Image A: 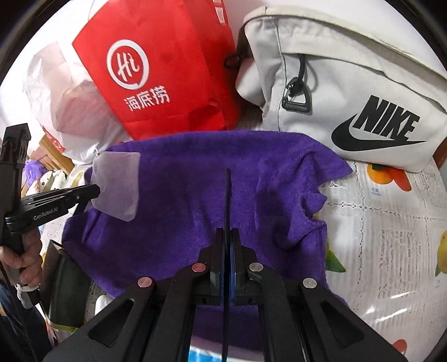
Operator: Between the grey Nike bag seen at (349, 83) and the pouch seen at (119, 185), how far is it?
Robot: Around 28.6 cm.
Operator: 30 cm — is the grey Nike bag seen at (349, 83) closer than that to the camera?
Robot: Yes.
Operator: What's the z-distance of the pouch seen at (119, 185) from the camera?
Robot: Around 19.1 cm.
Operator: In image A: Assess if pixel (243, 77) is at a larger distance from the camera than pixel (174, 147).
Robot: No.
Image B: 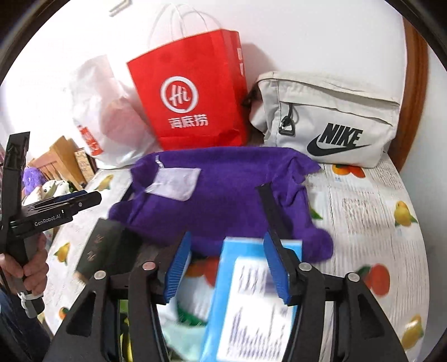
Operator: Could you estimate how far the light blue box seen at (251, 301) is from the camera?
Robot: Around 13.9 cm.
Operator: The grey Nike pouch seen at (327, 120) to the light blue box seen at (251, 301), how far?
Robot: Around 30.9 cm.
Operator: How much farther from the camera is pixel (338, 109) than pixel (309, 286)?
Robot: Around 18.4 cm.
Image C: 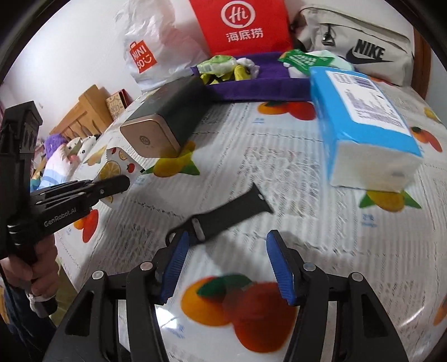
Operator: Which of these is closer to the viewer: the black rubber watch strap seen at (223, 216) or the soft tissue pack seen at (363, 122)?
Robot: The soft tissue pack.
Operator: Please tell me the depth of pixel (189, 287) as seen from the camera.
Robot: Around 11.6 cm.
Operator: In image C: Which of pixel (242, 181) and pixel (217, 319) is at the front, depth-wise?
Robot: Pixel (217, 319).
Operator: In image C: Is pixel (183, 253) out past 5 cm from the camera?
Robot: Yes.
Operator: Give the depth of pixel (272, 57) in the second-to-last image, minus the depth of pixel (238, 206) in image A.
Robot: 12.9 cm.
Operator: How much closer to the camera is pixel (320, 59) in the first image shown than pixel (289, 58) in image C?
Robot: 11.7 cm.
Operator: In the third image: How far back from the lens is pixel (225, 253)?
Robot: Around 12.7 cm.
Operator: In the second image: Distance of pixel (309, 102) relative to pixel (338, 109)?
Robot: Around 6.0 cm.
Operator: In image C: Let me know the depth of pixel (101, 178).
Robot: Around 14.9 cm.
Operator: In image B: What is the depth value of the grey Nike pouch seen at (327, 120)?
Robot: Around 25.9 cm.
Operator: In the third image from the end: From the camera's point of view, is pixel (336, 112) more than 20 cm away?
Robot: No.
